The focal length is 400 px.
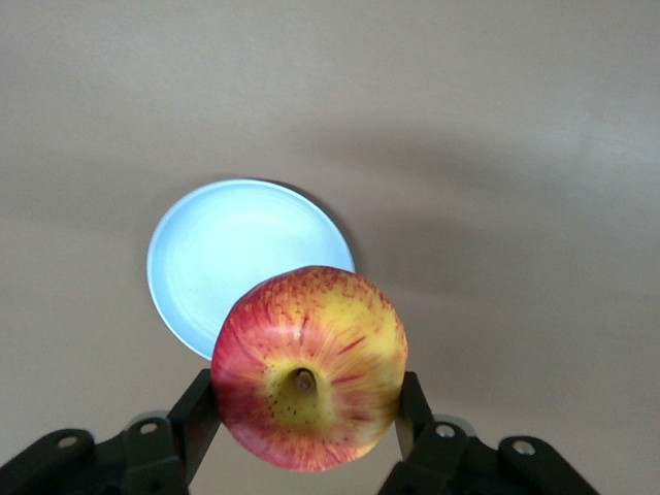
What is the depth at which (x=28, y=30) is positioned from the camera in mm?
342

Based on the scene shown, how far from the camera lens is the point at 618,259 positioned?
1.297ft

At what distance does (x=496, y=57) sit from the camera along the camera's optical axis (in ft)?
1.115

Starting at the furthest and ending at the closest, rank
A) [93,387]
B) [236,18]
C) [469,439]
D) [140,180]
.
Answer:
[93,387] → [140,180] → [236,18] → [469,439]

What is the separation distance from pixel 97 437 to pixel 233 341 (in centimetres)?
47.9

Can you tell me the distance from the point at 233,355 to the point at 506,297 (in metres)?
0.352

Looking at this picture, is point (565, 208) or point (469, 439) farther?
point (565, 208)

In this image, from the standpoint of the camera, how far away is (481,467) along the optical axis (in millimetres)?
104

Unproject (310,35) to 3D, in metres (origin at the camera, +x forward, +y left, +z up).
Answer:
(0.338, 0.019, 0.184)

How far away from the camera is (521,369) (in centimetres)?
43.8

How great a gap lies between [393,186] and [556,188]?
15.4 cm

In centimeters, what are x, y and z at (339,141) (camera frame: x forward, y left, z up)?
(36.6, -0.6, 10.1)

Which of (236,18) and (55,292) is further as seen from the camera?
(55,292)

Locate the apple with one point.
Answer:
(308, 383)

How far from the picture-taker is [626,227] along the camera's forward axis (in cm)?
38.5

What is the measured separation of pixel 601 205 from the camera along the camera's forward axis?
0.378 meters

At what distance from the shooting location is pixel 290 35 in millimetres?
338

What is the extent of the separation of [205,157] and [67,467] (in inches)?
12.42
